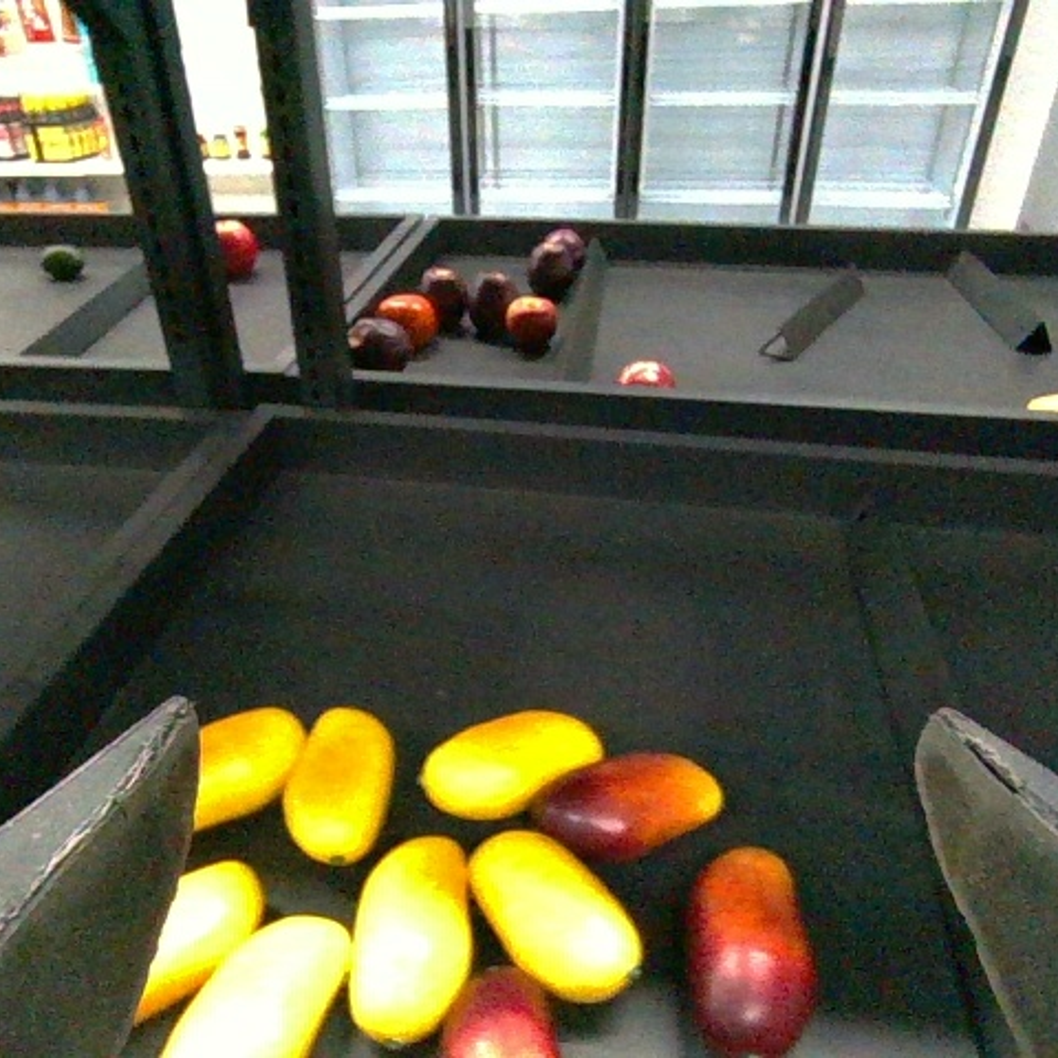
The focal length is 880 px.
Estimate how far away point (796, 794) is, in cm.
57.5
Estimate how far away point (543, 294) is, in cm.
141.8
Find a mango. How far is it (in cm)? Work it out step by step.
Pixel: (492, 765)
Endpoints: (430, 802), (585, 724)
Size in pixels = √((585 − 430)² + (802 − 724)²) = 174 px
Physical size ≈ 11.4 cm
Distance = focal length × physical size / size in pixels = 880 × 11.4 / 174 = 57.7 cm
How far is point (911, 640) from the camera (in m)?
0.684
